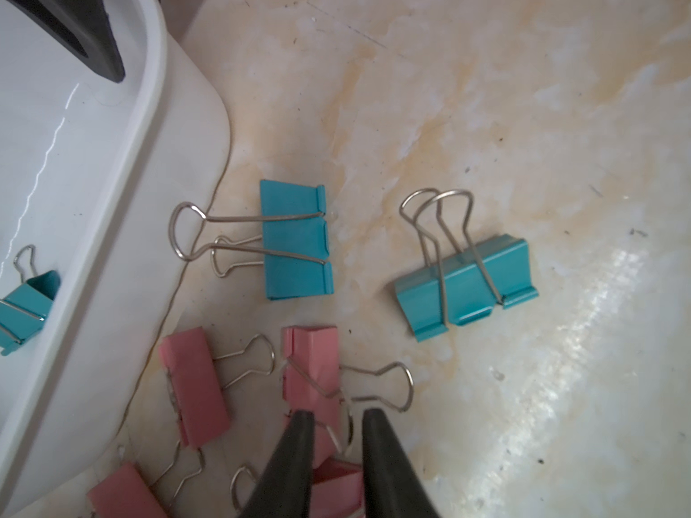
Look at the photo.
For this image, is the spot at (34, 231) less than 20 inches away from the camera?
yes

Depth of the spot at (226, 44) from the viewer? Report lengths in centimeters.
around 17.9 centimeters

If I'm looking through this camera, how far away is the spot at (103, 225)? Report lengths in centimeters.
around 10.2 centimeters

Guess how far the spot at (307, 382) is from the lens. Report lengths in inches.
around 5.0 inches

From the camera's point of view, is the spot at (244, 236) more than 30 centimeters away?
no

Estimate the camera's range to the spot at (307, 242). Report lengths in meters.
around 0.139 meters

